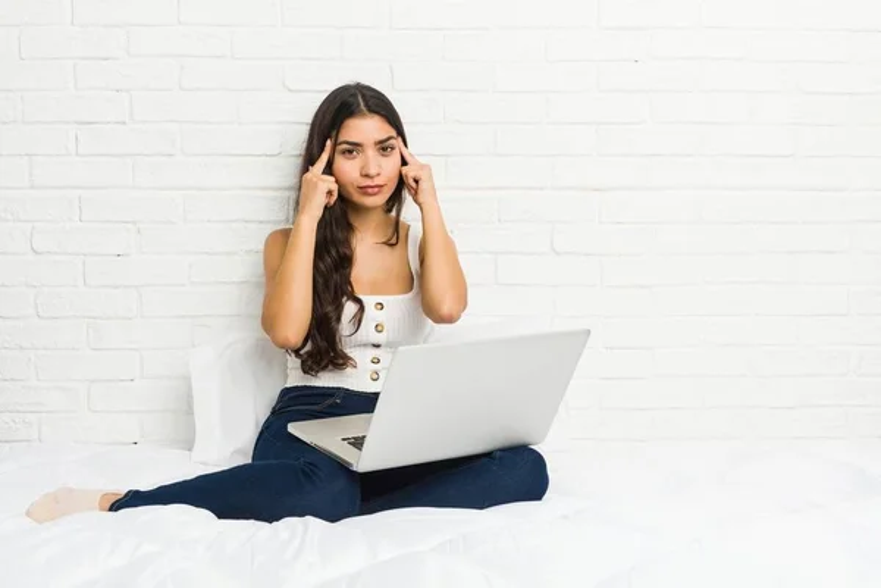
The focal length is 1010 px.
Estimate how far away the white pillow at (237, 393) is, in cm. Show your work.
Edge pixels: (236, 337), (236, 465)
Real span: about 26.1 cm
Span in the image = 465 - 337 = 128 px
Depth = focal length * real span / span in the image = 1010 * 26.1 / 128 = 205.9 cm
